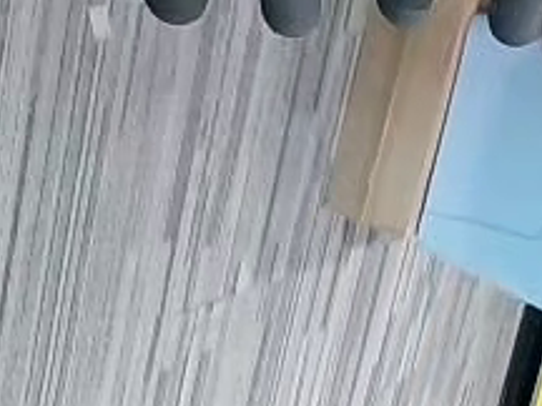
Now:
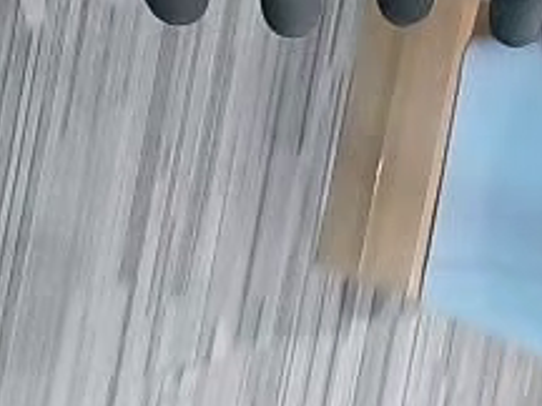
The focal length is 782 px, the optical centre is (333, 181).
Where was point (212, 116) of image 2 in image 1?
[243, 92]
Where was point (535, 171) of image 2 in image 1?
[525, 140]
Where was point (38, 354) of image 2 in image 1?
[101, 302]
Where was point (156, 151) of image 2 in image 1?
[196, 128]
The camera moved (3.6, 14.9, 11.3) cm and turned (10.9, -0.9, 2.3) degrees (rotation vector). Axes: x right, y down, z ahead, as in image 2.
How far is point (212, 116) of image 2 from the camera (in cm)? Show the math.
Match in image 1: (243, 92)
Lens distortion: small
Corrected for the turn = (243, 92) rotated by (-10.9, 0.9, -2.3) degrees = (255, 245)
Disparity in y = 245 - 116 = 129 px
Pixels from centre = 245 - 181 = 64 px
Depth = (focal length · move down - pixels from centre · move ahead) / disparity = (782 · 14.9 - 64 · 11.3) / 129 = (11651.8 - 723.2) / 129 = 10928.6 / 129 = 84.7 cm
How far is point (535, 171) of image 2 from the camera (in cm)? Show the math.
Match in image 1: (525, 140)
Lens distortion: small
Corrected for the turn = (525, 140) rotated by (-10.9, 0.9, -2.3) degrees = (541, 282)
Disparity in y = 282 - 171 = 111 px
Pixels from centre = 282 - 181 = 101 px
Depth = (focal length · move down - pixels from centre · move ahead) / disparity = (782 · 14.9 - 101 · 11.3) / 111 = (11651.8 - 1141.3) / 111 = 10510.5 / 111 = 94.7 cm
